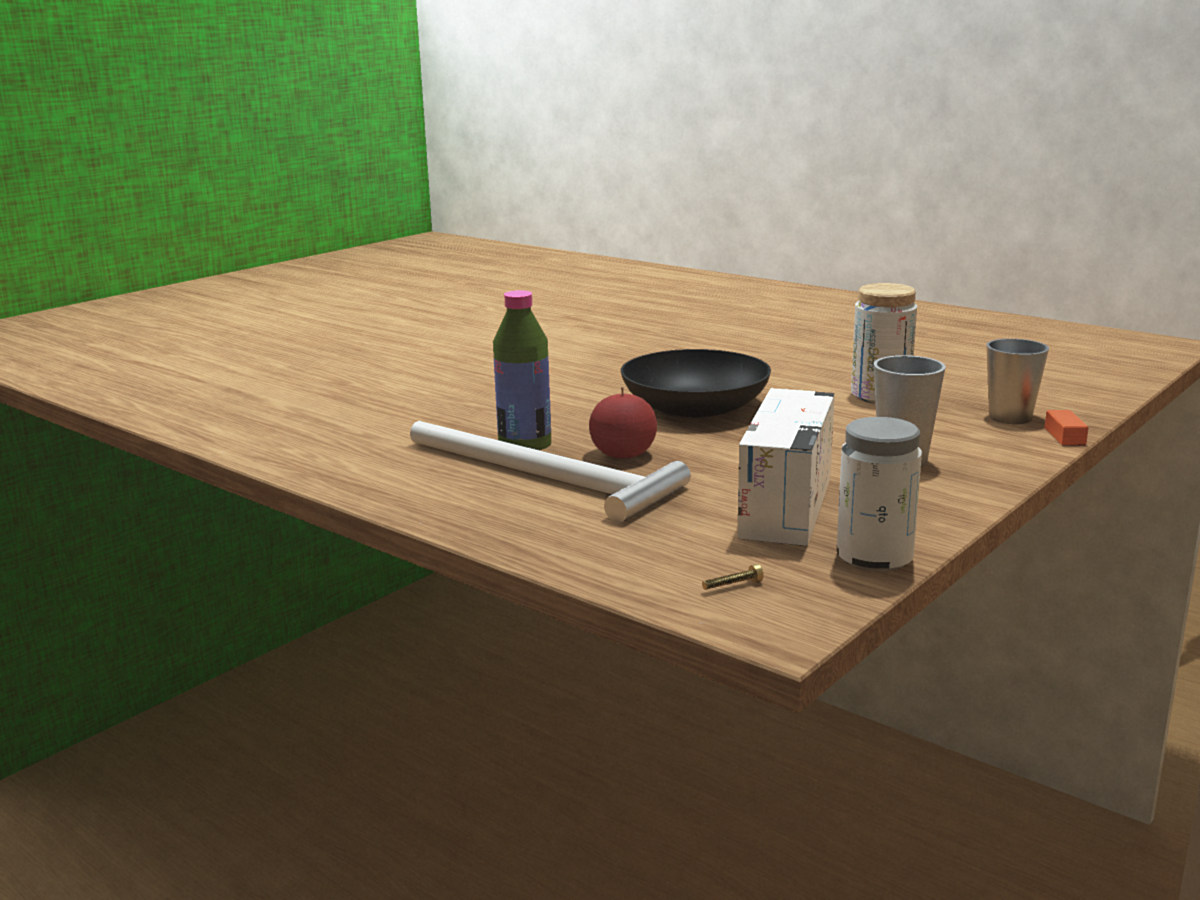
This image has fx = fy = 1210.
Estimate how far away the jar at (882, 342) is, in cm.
138.9
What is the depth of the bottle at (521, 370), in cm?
132.2
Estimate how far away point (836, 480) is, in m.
1.22
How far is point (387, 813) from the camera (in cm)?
200.7
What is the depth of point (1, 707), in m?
2.09
